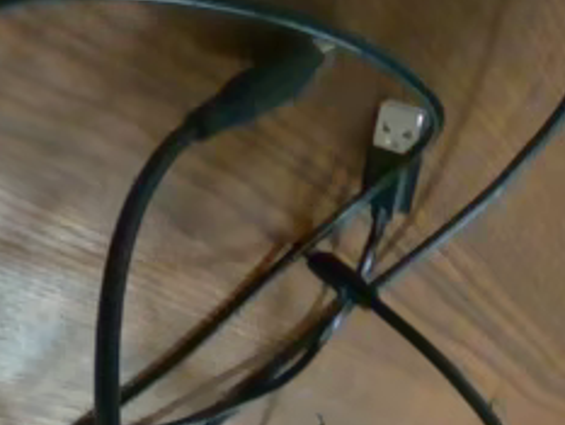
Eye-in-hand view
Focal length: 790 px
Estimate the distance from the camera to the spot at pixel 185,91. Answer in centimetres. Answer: 17.3
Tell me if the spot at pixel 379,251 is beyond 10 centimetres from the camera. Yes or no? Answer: yes
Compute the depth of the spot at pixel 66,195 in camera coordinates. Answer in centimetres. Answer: 16.8
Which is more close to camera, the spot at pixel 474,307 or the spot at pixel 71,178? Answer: spot at pixel 71,178
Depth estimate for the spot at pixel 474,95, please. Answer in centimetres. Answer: 24.4
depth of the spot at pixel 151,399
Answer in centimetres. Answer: 23.1
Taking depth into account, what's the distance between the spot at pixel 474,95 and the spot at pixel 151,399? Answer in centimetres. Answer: 13.0
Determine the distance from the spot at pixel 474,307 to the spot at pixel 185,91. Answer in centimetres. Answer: 19.5
